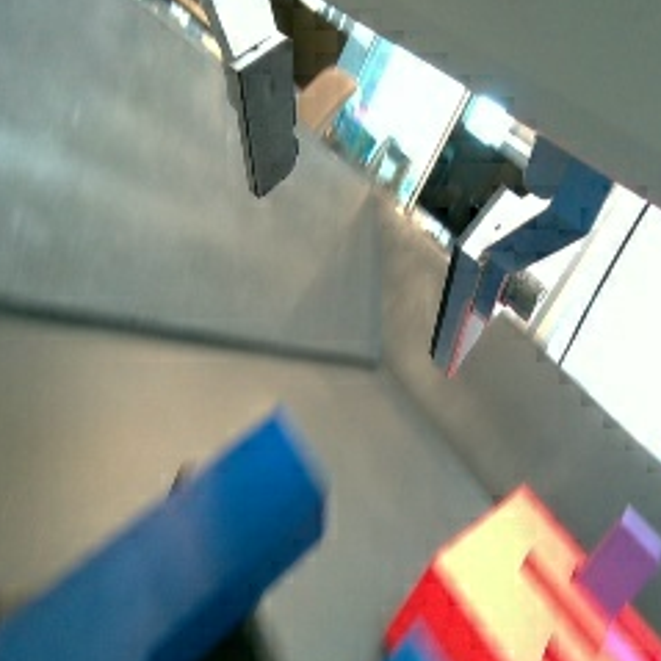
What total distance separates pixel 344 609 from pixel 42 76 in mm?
315

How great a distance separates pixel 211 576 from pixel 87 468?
12.1 centimetres

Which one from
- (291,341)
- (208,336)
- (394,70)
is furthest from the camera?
(394,70)

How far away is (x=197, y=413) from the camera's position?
293mm

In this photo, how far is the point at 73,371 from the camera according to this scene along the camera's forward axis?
24.9 cm

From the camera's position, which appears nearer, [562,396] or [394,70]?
[562,396]

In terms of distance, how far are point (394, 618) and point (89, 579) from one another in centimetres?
20.2

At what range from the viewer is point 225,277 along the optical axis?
38.3 cm

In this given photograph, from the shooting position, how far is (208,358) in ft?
1.144

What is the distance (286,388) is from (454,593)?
0.208 metres

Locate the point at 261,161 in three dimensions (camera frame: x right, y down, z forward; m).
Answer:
(-0.025, -0.046, 0.159)

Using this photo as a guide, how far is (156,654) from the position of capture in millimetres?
115

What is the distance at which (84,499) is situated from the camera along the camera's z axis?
0.649 feet

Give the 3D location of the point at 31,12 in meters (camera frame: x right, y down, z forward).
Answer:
(-0.192, -0.153, 0.277)

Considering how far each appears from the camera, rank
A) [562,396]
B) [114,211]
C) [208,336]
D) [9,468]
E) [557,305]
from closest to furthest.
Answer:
[9,468]
[114,211]
[208,336]
[562,396]
[557,305]

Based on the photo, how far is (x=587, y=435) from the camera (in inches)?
18.54

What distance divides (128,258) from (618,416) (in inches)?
19.77

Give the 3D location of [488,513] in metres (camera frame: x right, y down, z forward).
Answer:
(0.177, 0.154, 0.481)

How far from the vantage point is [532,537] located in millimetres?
348

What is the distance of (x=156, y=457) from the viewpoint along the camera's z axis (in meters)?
0.242

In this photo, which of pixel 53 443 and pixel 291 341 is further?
pixel 291 341

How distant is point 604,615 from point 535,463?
176 mm

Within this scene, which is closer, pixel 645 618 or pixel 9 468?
pixel 9 468
